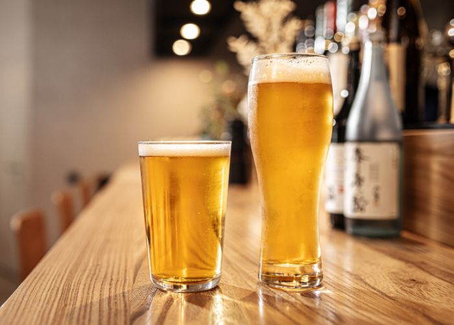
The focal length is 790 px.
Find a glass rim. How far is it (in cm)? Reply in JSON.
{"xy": [186, 142], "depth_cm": 75.4}
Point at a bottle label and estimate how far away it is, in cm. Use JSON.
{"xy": [371, 180], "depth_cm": 101.8}
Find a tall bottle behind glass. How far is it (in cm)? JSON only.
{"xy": [373, 151], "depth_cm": 101.9}
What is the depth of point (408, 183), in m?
1.078
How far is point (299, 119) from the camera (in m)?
0.764
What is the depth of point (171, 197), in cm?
76.0
